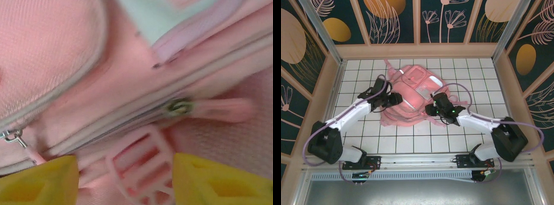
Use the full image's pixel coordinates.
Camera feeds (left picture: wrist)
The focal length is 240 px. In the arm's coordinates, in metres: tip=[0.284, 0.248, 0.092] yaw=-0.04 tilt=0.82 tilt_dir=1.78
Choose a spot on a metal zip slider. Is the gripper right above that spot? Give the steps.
Metal zip slider: at (178, 107)
Spot straight below the gripper: (129, 166)
Gap right in the image ≈ 0.023 m
Gap up in the image ≈ 0.026 m
Image right, in the arm's axes = (cos(yaw), sin(yaw)) = (cos(-0.04), sin(-0.04)) = (0.999, -0.040)
Image up, in the arm's axes = (-sin(yaw), cos(yaw)) = (0.040, 0.999)
Move = gap right × image right + gap up × image up = 0.023 × (0.999, -0.040) + 0.026 × (0.040, 0.999) = (0.024, 0.025) m
New position = tip + move = (0.284, 0.248) + (0.024, 0.025) = (0.308, 0.273) m
Distance to move = √(0.024² + 0.025²) = 0.035 m
Lined up (within 0.02 m)? 0.035 ≥ 0.02, so no
